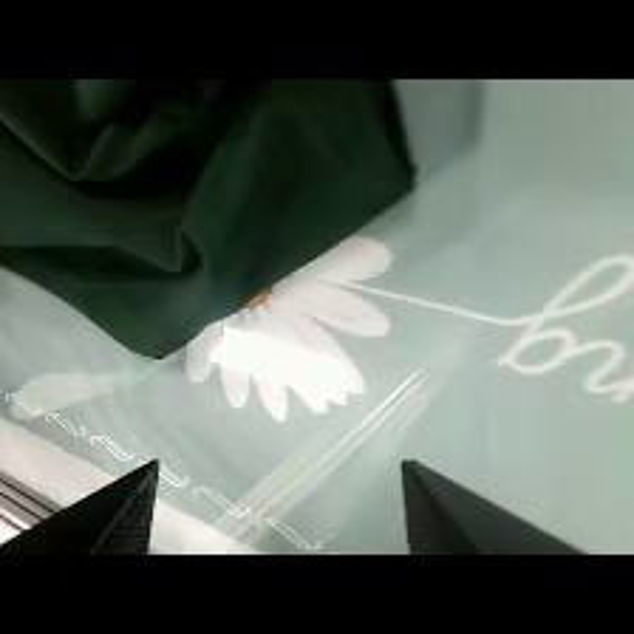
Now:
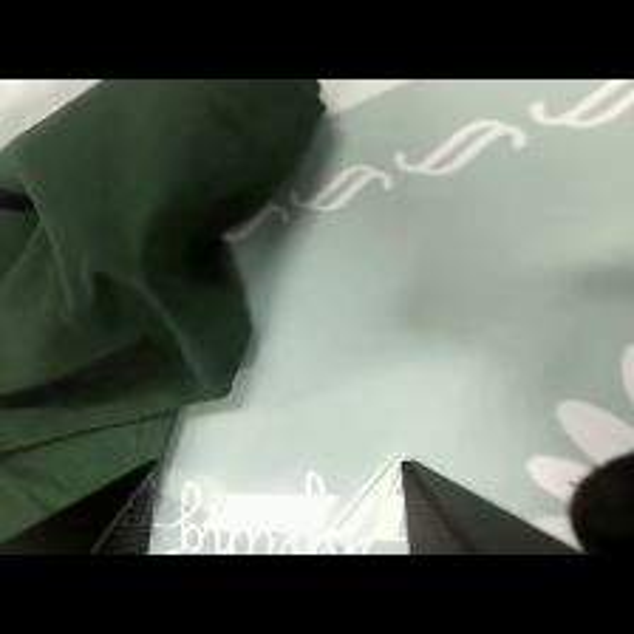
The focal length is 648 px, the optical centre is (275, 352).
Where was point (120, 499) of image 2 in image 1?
on the gripper
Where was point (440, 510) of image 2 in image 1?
on the gripper
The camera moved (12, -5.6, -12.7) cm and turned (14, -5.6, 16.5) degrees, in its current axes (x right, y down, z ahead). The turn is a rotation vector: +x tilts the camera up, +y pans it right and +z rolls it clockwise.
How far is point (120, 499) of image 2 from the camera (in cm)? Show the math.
In image 1: it moves with the camera, so can't triangulate
Estimated depth: about 16.2 cm
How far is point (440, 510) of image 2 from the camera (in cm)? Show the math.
In image 1: it moves with the camera, so can't triangulate
Estimated depth: about 16.3 cm
